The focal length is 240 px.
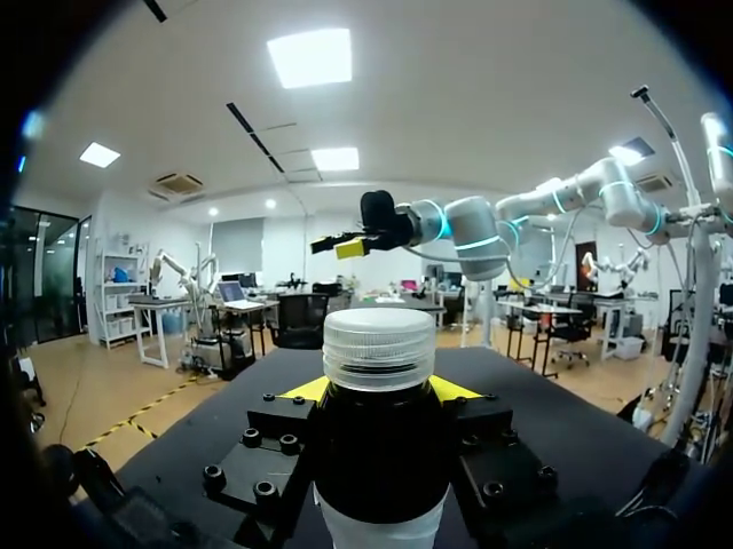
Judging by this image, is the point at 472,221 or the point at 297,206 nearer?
the point at 472,221

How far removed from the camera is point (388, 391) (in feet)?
0.27

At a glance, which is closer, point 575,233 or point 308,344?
point 308,344

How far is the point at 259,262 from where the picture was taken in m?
3.44

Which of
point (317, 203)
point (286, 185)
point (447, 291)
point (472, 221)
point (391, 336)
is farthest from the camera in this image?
point (447, 291)

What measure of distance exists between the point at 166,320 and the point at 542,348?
5588 mm

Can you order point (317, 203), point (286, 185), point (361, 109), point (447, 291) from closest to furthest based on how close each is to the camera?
1. point (361, 109)
2. point (286, 185)
3. point (317, 203)
4. point (447, 291)

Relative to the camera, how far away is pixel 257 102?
122.2cm

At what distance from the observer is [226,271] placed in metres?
3.40

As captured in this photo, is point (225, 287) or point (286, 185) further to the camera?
point (286, 185)

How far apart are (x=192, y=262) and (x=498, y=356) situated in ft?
14.20

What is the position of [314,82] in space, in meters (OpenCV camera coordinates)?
(-0.370, -1.246, 1.100)

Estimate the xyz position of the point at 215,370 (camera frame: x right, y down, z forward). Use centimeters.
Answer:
(-131.6, 73.4, 161.8)

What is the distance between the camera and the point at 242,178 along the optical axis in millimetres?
2353

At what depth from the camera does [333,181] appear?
8.947 ft

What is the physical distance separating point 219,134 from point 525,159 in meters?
3.01

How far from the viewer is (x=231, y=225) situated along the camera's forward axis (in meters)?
3.42

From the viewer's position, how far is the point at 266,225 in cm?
346.5

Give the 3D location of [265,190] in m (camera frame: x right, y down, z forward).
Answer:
(-1.343, -1.137, 2.640)

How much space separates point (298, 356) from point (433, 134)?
2073 mm

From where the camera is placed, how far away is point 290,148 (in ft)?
6.31

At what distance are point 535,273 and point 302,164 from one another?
4247 millimetres

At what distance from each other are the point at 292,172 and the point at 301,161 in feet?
0.81
